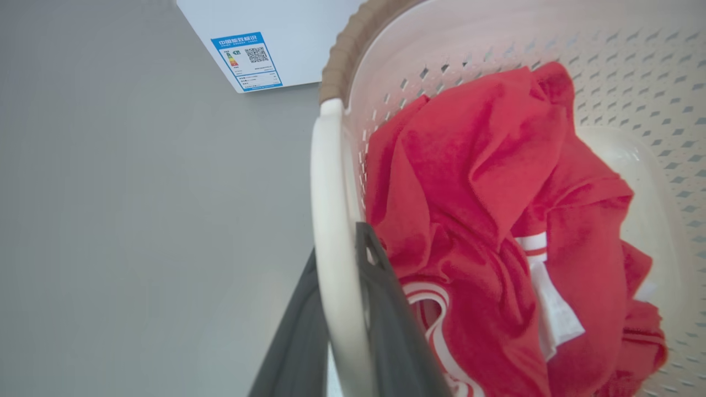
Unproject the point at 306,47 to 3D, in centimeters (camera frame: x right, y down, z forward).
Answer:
(-3.6, -11.2, 21.0)

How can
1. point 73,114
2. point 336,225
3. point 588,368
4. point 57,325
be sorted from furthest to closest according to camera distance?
point 73,114 > point 57,325 > point 588,368 > point 336,225

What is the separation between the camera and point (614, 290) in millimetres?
134

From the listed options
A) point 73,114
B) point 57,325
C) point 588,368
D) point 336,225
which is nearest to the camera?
point 336,225

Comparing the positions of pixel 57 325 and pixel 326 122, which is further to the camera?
pixel 57 325

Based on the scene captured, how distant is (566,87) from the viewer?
0.533 feet

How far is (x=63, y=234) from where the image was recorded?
9.64 inches

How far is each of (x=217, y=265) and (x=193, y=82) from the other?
0.179 metres

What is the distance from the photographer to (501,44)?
141mm

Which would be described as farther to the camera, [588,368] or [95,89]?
[95,89]

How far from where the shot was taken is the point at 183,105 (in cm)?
26.0

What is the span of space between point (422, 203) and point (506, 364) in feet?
0.314

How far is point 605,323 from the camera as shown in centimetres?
13.2

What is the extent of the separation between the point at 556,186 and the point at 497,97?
0.187 ft

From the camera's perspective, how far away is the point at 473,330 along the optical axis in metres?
0.144

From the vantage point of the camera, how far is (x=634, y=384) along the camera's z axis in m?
0.142

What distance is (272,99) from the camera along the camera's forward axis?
25.6 cm

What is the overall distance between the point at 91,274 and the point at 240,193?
156 millimetres

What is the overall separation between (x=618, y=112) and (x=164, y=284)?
1.294ft

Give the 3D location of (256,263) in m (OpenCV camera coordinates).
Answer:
(-0.082, 0.063, 0.230)

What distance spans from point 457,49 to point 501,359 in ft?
0.537

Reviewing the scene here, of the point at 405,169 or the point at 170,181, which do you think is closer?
the point at 405,169

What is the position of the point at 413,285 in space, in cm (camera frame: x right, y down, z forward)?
(3.2, 5.0, 14.2)
